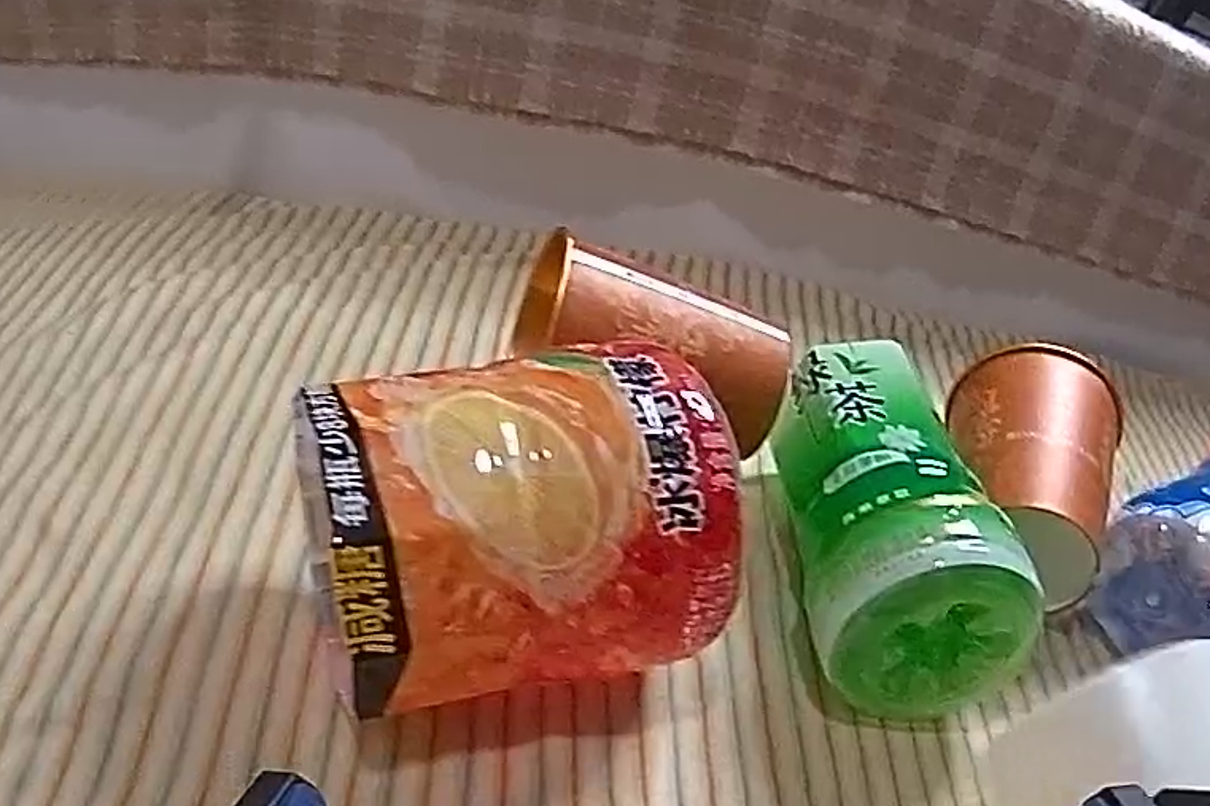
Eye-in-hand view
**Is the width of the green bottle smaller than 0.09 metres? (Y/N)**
Y

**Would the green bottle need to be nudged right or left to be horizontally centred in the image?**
left

